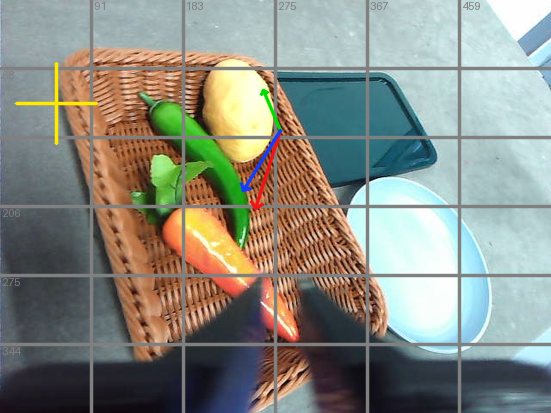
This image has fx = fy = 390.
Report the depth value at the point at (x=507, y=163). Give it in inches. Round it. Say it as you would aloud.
Twenty-six inches.

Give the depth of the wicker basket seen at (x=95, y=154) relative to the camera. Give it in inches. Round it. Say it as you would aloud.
Eleven inches.

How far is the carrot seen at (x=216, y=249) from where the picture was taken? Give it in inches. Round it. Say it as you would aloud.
Twelve inches.

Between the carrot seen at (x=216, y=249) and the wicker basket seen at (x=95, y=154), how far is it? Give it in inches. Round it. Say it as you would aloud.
Four inches.

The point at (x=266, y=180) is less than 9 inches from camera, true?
No.

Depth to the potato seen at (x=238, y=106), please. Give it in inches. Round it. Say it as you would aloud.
Thirteen inches.

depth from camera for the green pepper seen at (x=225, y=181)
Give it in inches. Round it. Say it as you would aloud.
Thirteen inches.

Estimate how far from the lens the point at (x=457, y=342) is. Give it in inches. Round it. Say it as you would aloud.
Sixteen inches.

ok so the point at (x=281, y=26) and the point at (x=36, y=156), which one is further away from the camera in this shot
The point at (x=281, y=26).

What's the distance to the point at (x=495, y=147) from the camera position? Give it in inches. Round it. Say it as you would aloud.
Twenty-six inches.

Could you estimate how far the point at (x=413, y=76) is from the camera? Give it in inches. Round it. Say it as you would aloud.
Twenty-five inches.

